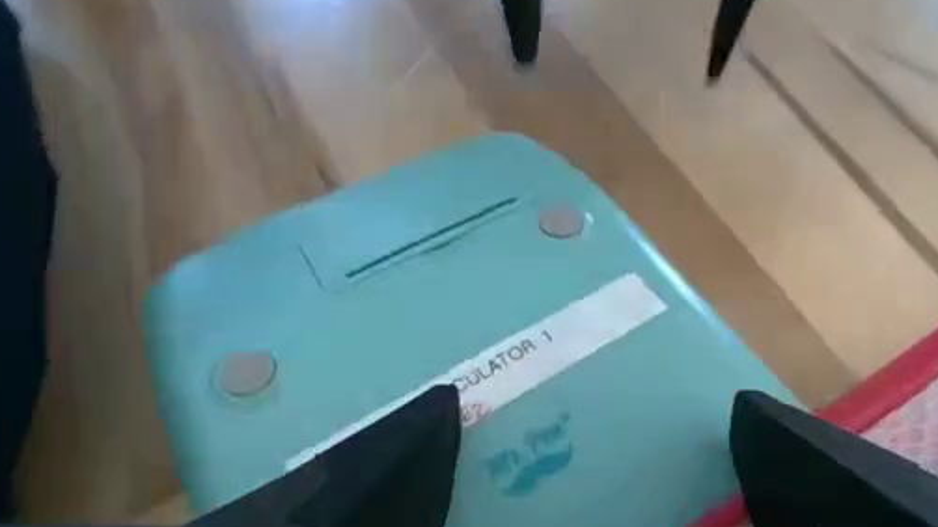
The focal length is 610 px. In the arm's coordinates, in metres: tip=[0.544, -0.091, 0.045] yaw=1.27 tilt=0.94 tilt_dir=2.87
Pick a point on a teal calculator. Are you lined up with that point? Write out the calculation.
Teal calculator: at (439, 362)
Spot straight below the gripper: (598, 444)
Offset right in the image: about -0.033 m
Offset up in the image: about 0.017 m
Image right, in the arm's axes = (cos(yaw), sin(yaw)) = (cos(1.27), sin(1.27)) = (0.296, 0.955)
Image up, in the arm's axes = (-sin(yaw), cos(yaw)) = (-0.955, 0.296)
Move = offset right * image right + offset up * image up = -0.033 * (0.296, 0.955) + 0.017 * (-0.955, 0.296) = (-0.026, -0.026) m
New position = tip + move = (0.544, -0.091) + (-0.026, -0.026) = (0.518, -0.117) m
Length of the move = sqrt((-0.026)^2 + (-0.026)^2) = 0.037 m
Lined up (within 0.02 m)? 0.037 >= 0.02, so no
